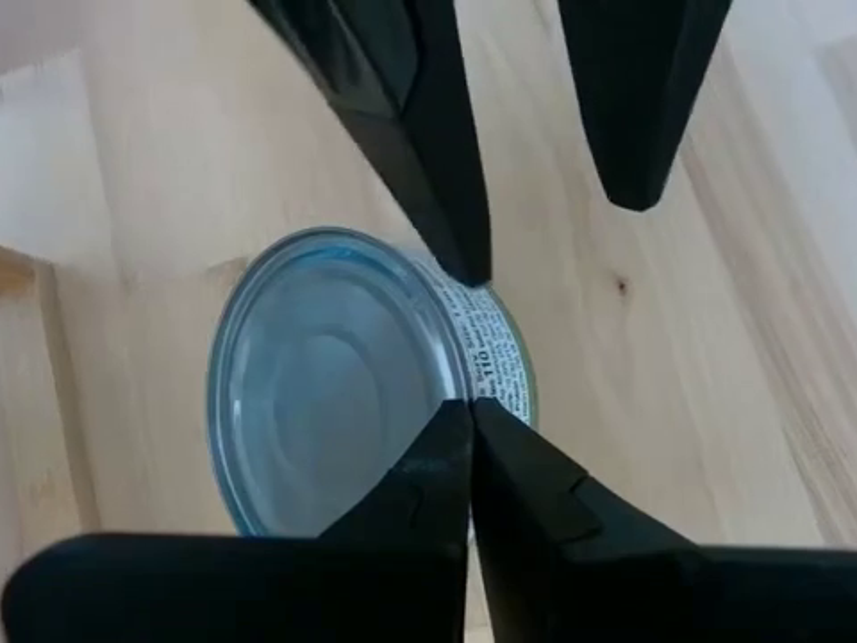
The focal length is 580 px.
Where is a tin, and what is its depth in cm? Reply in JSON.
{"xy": [357, 340], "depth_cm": 12.4}
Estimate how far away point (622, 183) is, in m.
0.115
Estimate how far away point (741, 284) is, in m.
0.168
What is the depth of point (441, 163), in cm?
8.5
